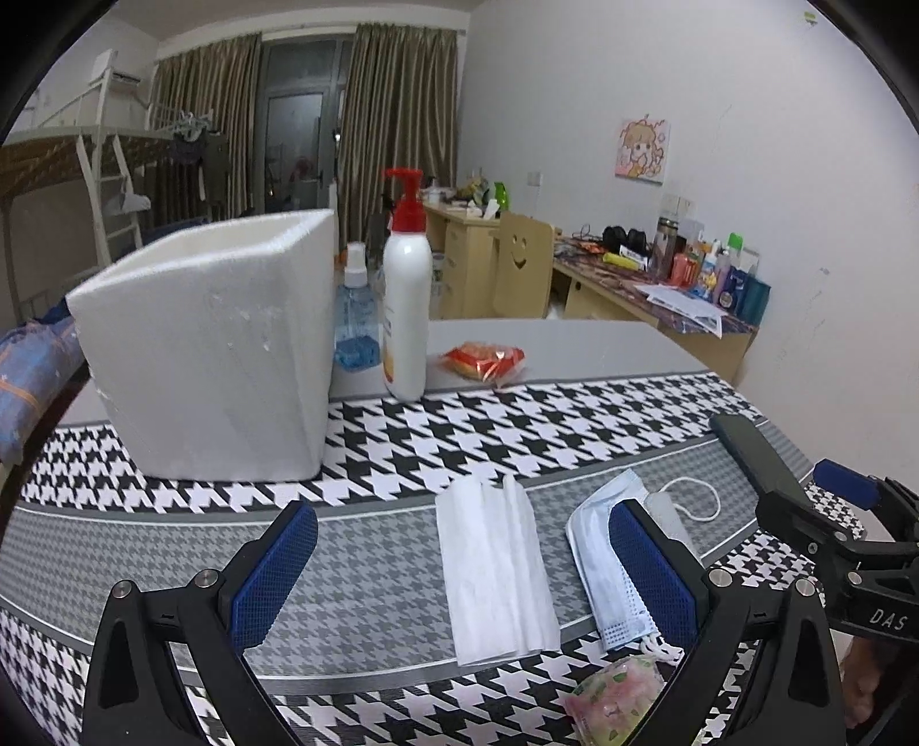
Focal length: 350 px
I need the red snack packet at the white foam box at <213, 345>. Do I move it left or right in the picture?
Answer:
Left.
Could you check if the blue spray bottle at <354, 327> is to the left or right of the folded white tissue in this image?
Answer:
Left.
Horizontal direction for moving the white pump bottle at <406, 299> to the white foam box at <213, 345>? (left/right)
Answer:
Left.
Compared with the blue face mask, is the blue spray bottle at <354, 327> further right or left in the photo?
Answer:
Left.
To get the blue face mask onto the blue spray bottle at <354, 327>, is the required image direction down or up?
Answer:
Up.
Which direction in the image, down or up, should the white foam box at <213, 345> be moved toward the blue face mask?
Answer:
Down.
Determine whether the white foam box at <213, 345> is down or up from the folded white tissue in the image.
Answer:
Up.
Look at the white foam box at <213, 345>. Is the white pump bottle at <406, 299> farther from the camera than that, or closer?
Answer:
Farther.
